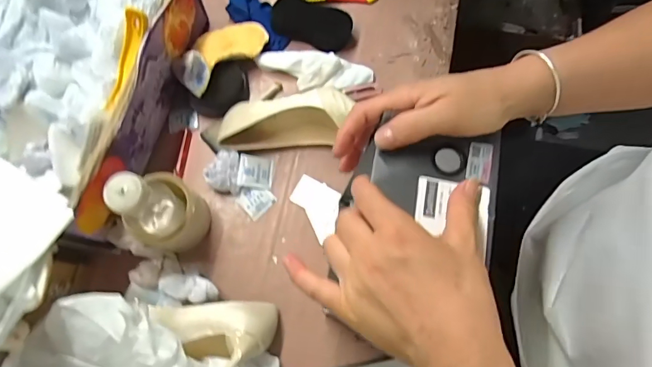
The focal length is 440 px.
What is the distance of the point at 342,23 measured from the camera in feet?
2.237

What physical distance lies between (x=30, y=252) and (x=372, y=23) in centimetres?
56.3

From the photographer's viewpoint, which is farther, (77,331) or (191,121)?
(191,121)

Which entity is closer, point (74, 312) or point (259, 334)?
point (74, 312)

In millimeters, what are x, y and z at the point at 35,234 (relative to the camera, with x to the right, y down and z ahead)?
(-309, 53, 466)

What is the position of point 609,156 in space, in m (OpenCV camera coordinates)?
(0.295, -0.029, 0.464)

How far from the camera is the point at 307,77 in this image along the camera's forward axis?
2.128ft

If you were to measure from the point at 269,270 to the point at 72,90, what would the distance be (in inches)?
14.10

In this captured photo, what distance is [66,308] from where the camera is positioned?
0.469 meters

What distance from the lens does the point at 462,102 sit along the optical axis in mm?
313

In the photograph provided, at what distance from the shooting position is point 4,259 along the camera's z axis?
18.15 inches

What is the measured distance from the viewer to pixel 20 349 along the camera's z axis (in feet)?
1.538

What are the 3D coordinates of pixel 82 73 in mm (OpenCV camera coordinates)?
(-337, -153, 594)

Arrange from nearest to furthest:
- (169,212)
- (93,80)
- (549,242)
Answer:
(549,242)
(169,212)
(93,80)

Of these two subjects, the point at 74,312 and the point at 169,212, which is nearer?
the point at 74,312

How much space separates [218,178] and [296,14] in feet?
0.959

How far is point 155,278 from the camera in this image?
0.574m

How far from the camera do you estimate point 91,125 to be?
538 millimetres

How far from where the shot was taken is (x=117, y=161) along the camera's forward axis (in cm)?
53.9

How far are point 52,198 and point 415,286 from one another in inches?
16.22

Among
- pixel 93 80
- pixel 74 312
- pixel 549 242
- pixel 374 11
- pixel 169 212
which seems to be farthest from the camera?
pixel 374 11

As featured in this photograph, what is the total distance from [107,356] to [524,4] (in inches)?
46.53

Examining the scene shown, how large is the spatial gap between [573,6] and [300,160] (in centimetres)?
102.2
